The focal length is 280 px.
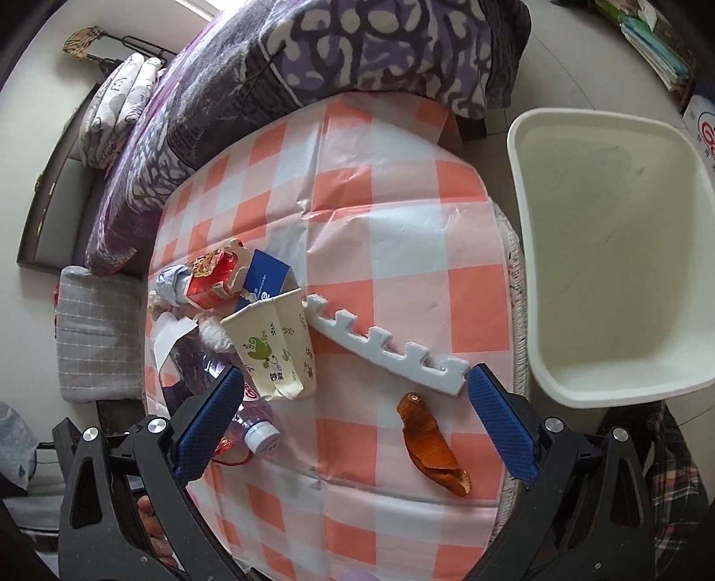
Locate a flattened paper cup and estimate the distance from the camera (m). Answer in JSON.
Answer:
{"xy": [272, 344], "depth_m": 0.199}

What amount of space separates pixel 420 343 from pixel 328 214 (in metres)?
0.133

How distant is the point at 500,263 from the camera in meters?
0.164

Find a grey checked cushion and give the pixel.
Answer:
(96, 335)

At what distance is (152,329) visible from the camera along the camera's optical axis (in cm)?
40.7

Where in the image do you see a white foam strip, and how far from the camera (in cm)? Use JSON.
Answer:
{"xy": [383, 355], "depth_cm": 18.0}

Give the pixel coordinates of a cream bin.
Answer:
(621, 250)

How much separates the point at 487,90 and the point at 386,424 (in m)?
0.384

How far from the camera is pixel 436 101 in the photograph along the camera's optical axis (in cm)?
29.3

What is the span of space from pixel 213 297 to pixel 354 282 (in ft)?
0.507

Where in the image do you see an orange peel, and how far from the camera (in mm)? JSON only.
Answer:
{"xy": [431, 439], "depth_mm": 158}

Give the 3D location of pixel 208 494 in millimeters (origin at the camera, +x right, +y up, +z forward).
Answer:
(-227, -309, 289)

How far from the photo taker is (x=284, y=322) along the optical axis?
0.193 metres

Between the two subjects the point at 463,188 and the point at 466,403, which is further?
the point at 463,188

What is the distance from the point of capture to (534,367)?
140mm

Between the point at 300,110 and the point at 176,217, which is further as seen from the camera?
the point at 176,217

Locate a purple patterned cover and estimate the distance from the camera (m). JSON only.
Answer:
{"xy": [312, 58], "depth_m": 0.245}

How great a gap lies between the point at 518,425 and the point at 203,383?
0.886 ft

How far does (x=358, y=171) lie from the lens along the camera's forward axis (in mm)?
233

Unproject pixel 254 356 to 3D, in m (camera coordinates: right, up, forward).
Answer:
(-0.082, -0.052, 0.206)

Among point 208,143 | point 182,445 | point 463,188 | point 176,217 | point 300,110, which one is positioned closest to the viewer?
point 182,445

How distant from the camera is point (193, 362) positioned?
249 millimetres

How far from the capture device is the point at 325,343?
21.8 cm
